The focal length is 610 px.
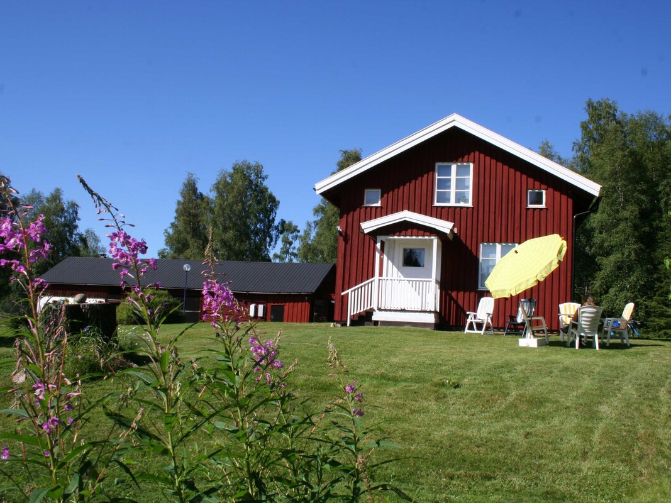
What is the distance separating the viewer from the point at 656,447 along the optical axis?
252 inches

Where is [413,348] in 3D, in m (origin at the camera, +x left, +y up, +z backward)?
(-1.44, -1.79, -11.21)

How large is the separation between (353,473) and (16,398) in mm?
1523

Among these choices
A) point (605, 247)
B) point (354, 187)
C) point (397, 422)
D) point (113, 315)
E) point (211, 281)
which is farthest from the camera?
point (605, 247)

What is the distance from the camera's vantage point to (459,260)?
59.3ft

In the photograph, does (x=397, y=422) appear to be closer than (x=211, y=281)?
No

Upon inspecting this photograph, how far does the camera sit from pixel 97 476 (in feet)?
7.56

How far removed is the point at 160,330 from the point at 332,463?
12799 mm

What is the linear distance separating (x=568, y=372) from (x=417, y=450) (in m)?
4.04

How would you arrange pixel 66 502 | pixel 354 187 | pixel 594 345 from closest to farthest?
pixel 66 502
pixel 594 345
pixel 354 187

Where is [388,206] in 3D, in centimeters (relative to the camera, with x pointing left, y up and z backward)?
(-165, 139, -1881)

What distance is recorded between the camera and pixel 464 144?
61.0 ft

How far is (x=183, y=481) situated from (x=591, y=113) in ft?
143

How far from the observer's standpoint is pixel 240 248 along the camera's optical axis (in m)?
47.3

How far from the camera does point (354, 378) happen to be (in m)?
8.47

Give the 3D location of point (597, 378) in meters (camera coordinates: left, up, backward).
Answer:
(-3.84, -1.86, -8.88)

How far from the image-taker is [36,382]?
2.29 meters

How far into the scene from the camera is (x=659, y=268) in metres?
33.3

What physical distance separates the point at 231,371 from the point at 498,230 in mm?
16218

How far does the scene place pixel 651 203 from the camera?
35.5 m

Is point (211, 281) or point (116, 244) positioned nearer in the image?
point (116, 244)

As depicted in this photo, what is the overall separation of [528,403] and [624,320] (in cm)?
619

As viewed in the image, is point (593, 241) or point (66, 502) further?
point (593, 241)
